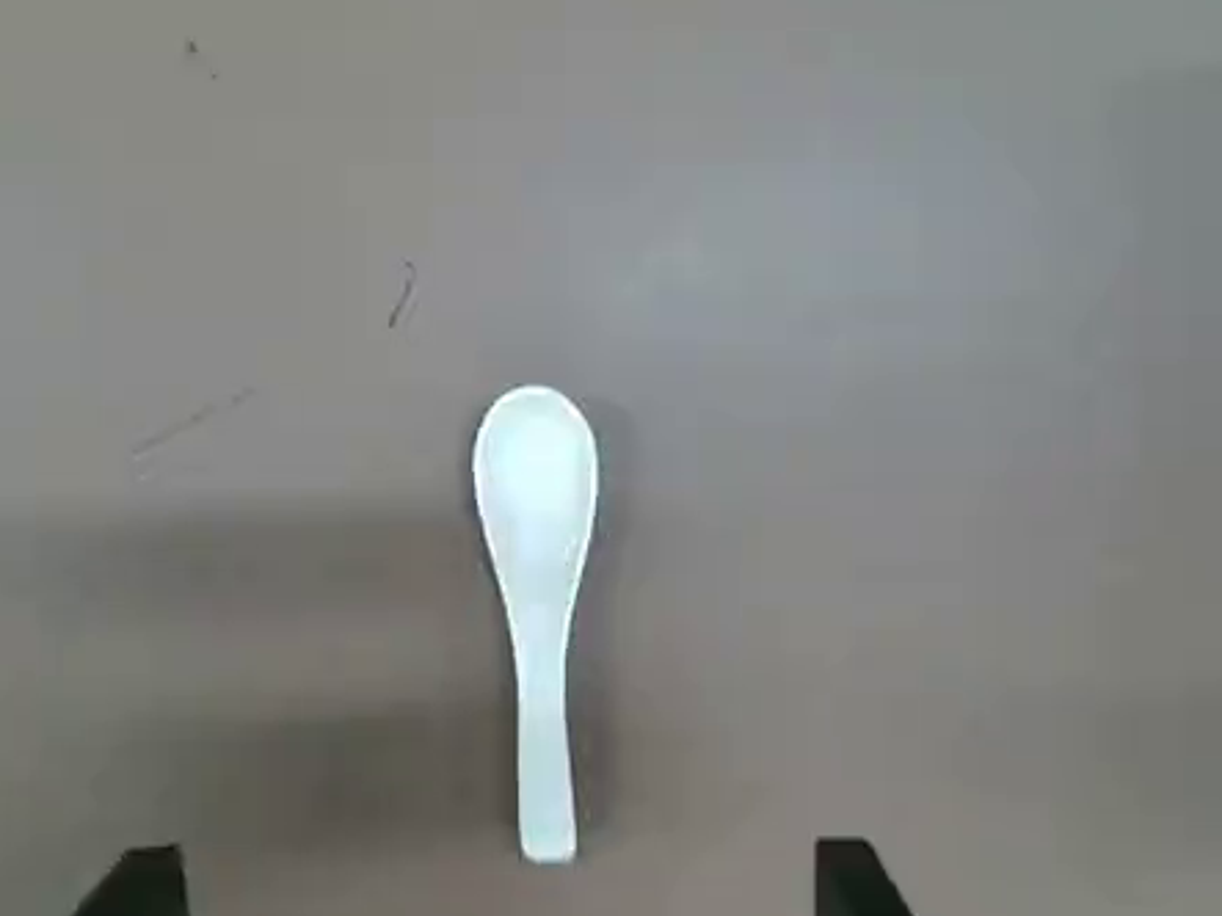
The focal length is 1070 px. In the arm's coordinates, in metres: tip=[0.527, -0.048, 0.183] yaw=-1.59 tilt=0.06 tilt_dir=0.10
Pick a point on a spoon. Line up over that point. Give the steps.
Spoon: pixel (531, 445)
Going straight down, the gripper lands at: (546, 628)
Error right in the image ≈ -0.004 m
Error up in the image ≈ 0.055 m
Image right, in the arm's axes = (cos(yaw), sin(yaw)) = (cos(-1.59), sin(-1.59)) = (-0.019, -1.000)
Image up, in the arm's axes = (-sin(yaw), cos(yaw)) = (1.000, -0.019)
Move = error right · image right + error up · image up = -0.004 · (-0.019, -1.000) + 0.055 · (1.000, -0.019) = (0.055, 0.003) m
New position = tip + move = (0.527, -0.048) + (0.055, 0.003) = (0.582, -0.045) m
Distance to move = √(0.055² + 0.003²) = 0.055 m
Lined up to begin with (within 0.02 m)? 0.055 ≥ 0.02, so no
